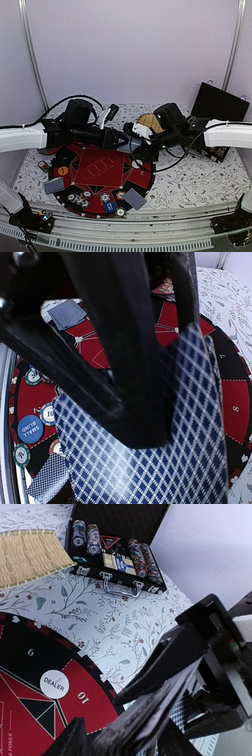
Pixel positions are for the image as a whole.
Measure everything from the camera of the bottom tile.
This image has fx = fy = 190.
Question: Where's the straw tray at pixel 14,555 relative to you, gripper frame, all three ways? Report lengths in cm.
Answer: left by 23.3, up by 9.3, forward by 30.8

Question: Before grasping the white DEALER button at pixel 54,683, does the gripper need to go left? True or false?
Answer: True

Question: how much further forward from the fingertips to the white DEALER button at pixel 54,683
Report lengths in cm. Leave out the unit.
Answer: 14.8

